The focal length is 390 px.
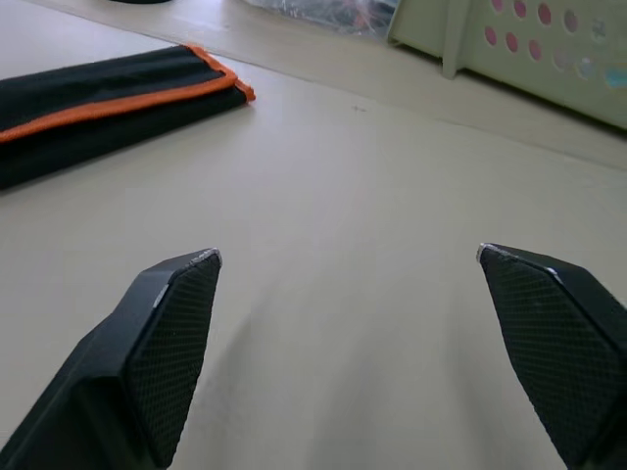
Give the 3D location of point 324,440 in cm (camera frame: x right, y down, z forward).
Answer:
(0.3, 6.0, 11.1)

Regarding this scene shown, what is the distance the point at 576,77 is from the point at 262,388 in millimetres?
287

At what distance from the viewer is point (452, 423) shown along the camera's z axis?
0.112 m

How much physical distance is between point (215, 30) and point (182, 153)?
0.671 feet

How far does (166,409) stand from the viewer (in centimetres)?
6.7

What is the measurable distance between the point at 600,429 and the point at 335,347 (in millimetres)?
81

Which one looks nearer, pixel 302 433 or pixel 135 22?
pixel 302 433

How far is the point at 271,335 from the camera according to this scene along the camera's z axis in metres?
0.134

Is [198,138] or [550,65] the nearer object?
[198,138]

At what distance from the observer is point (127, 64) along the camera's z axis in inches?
9.20

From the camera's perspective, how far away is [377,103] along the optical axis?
0.275 meters

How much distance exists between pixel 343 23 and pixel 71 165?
0.929 feet

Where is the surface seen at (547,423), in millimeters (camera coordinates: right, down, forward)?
(46, 37, 75)

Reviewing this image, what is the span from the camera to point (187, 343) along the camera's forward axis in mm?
78

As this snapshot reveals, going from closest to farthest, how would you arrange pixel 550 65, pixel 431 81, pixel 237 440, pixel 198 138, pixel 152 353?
pixel 152 353, pixel 237 440, pixel 198 138, pixel 550 65, pixel 431 81

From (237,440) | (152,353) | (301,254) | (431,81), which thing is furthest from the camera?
(431,81)

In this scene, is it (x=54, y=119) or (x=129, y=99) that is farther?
(x=129, y=99)

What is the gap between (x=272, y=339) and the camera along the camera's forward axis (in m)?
0.133

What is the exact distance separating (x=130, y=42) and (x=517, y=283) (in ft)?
1.136

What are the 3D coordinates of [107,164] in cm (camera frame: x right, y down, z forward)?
(-10.8, -3.5, 19.6)

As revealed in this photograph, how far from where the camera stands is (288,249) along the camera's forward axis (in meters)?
0.164

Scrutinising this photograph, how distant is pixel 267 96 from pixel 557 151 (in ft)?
0.653

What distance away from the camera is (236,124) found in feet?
0.775
